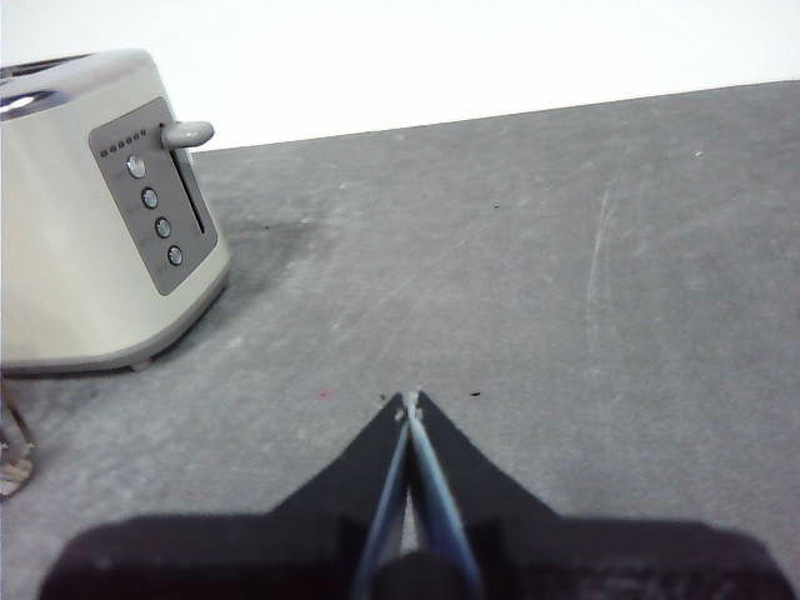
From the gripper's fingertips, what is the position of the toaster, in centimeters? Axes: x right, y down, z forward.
(-17.5, -5.3, 21.5)
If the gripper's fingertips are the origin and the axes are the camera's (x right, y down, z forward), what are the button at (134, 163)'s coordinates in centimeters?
(-16.9, -11.2, 22.1)
